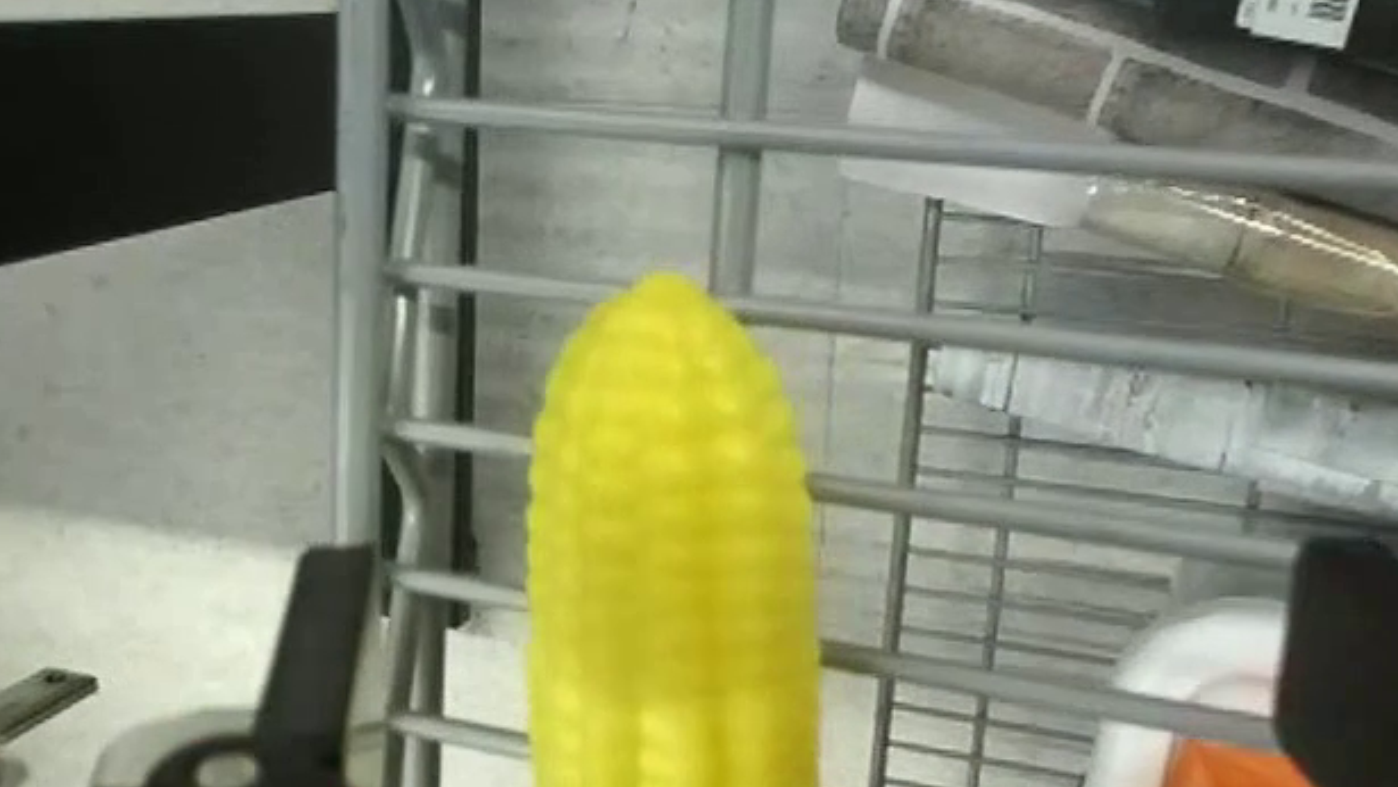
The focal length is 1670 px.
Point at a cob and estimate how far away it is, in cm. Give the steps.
Location: (673, 615)
Endpoints: (530, 632), (817, 632)
Size in pixels = 817 - 530 = 287 px
Physical size ~ 3.1 cm
Depth = focal length * physical size / size in pixels = 1670 * 3.1 / 287 = 18.0 cm
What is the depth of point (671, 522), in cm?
17.3
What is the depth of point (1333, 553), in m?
0.155
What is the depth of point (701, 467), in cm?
17.2
